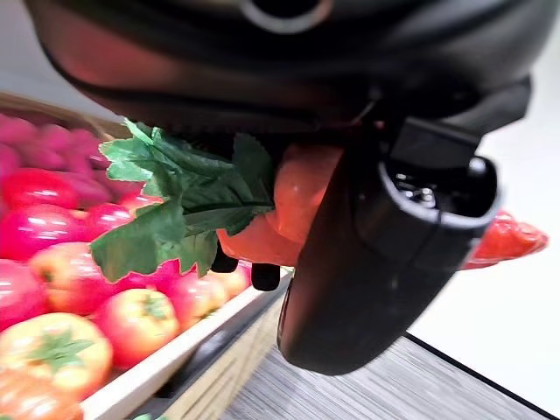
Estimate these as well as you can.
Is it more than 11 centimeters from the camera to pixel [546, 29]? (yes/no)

no

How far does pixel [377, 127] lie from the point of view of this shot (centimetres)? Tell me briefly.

Roughly 6.0 centimeters from the viewpoint.

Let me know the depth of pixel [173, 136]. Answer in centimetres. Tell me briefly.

8.4 centimeters from the camera.

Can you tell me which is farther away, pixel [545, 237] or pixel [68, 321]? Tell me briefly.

Pixel [68, 321], by depth.

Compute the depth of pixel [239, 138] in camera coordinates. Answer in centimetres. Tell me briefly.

Around 8.0 centimeters.

